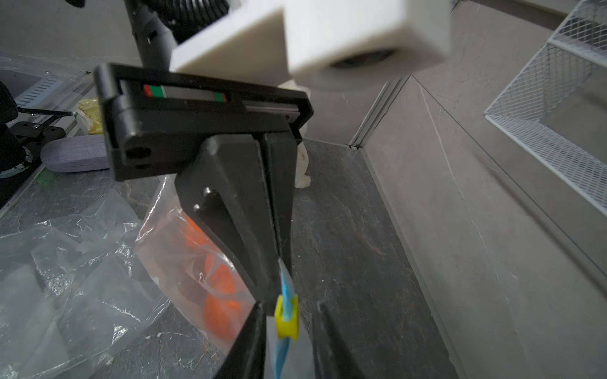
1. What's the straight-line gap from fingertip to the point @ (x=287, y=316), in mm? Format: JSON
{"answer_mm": 11}
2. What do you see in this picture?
A black robotic gripper reaches down over a dark grey surface, with a small yellow and light blue item at its fingertips, clear plastic bags to the left, and a pale wall and white mesh rack to the right.
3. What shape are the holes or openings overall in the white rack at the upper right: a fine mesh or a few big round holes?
They form a fine mesh of many small openings.
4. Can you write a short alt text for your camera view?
Close-up of a black robotic gripper above a dark surface with clear plastic bags nearby.
